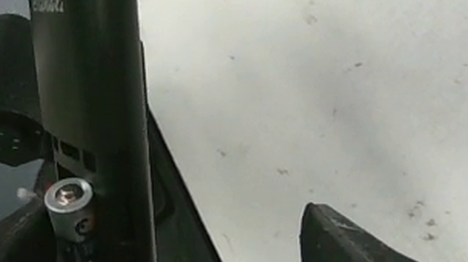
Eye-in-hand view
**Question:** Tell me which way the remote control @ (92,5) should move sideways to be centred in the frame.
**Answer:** Right

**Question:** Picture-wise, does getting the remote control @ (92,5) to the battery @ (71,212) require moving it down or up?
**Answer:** Down

